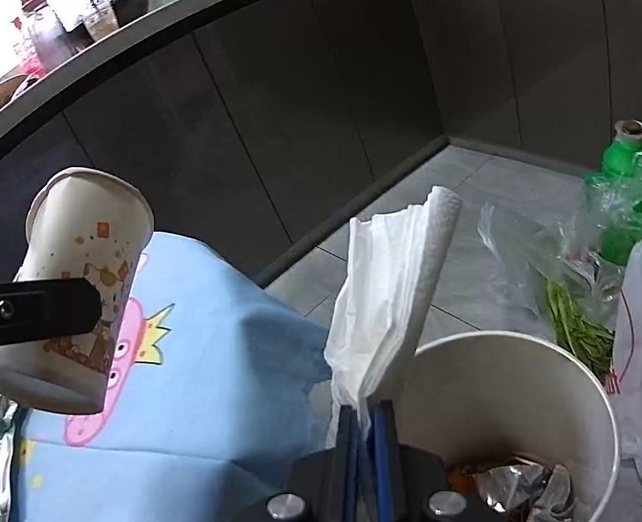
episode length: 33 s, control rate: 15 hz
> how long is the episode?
the episode is 33 s long.
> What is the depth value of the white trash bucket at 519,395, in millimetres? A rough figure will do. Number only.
362
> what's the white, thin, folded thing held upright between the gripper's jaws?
it looks like a folded white tissue or paper napkin.
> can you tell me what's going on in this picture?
a gripper is holding a folded white tissue next to an open white bin with some trash in it, with a printed paper cup, a light blue cartoon-print cloth and a plastic bag of greens around it on a grey tiled floor.
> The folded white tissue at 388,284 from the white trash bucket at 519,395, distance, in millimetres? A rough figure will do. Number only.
292
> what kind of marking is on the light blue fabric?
it has a pink cartoon character wearing a yellow crown printed on it.
